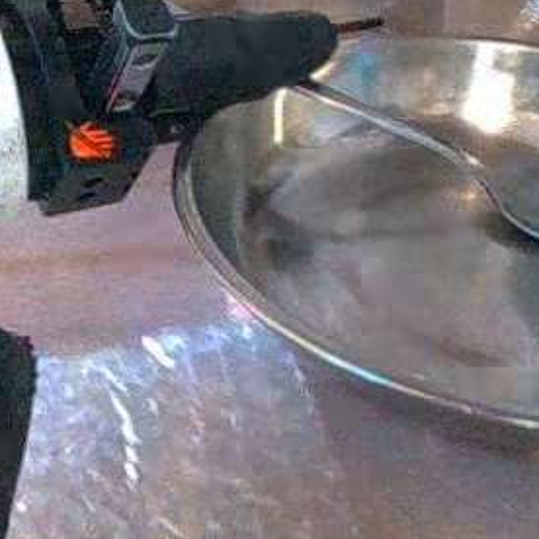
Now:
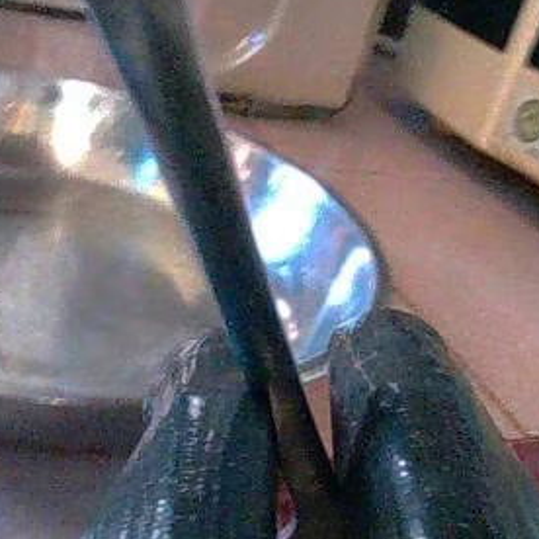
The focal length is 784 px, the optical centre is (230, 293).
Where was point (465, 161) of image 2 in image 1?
out of view
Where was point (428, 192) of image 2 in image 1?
out of view
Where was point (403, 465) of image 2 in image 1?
on the gripper
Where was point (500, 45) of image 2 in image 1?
out of view
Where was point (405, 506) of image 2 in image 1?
on the gripper
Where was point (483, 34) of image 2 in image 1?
out of view
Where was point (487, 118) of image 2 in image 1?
out of view
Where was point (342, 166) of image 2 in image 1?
out of view
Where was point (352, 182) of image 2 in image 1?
out of view
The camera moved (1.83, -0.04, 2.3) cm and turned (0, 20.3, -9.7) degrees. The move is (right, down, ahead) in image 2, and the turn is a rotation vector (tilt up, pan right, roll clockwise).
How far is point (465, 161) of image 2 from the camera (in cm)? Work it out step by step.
Match in image 1: out of view, so can't triangulate
Depth ~ 41.7 cm
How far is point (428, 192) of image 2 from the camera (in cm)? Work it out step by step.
Match in image 1: out of view, so can't triangulate
Depth ~ 36.8 cm
